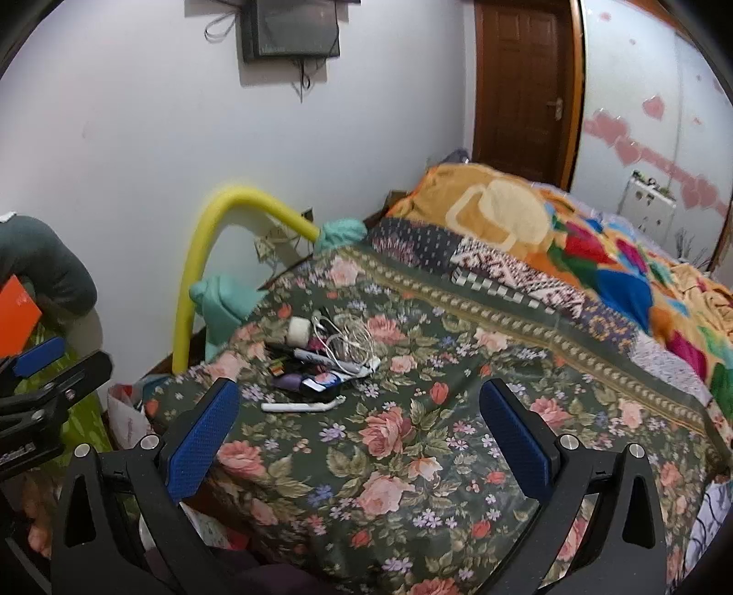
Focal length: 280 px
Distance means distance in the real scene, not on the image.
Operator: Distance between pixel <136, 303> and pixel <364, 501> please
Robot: I'd say 0.873 meters.
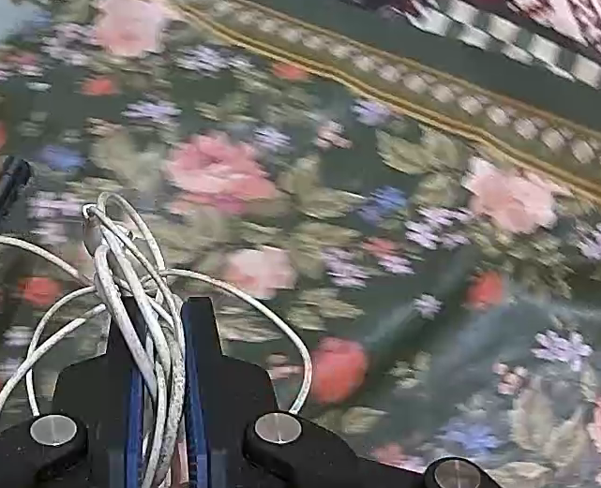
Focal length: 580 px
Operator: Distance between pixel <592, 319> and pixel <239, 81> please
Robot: I'd say 0.246 meters.
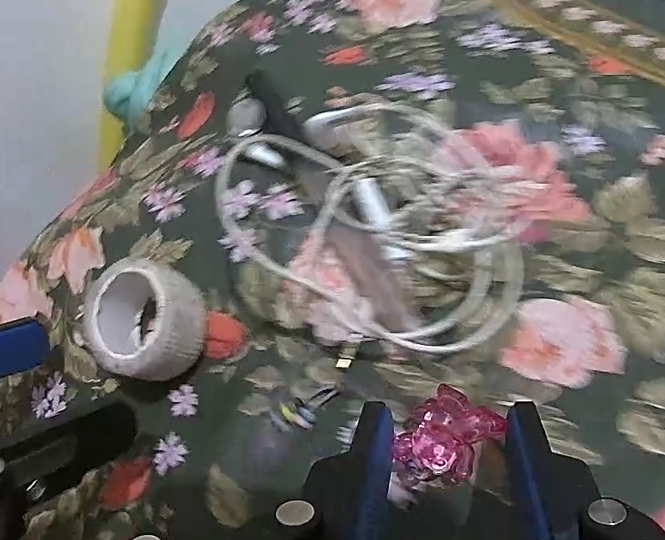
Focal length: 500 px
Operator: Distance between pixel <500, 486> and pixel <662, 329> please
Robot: I'd say 0.066 meters.
